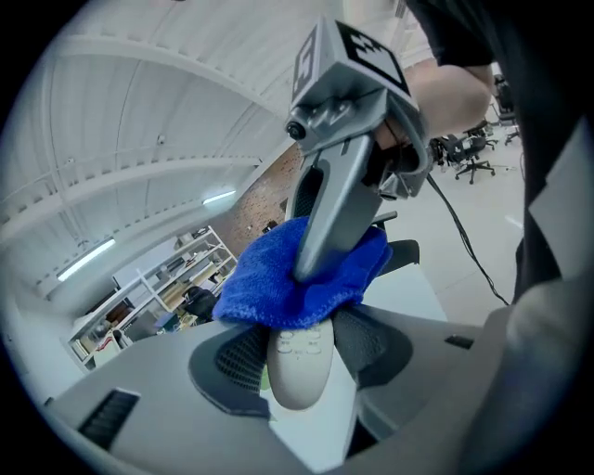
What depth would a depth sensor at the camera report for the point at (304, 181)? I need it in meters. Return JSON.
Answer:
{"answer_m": 0.13}
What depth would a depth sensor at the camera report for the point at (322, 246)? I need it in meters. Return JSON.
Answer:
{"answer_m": 0.10}
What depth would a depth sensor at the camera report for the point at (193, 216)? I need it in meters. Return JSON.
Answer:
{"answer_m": 3.35}
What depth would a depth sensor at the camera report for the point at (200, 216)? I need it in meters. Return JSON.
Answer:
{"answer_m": 3.54}
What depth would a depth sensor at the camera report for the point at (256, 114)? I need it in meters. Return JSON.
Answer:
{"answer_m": 2.09}
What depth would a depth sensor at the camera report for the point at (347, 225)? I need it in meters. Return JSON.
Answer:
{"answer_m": 0.10}
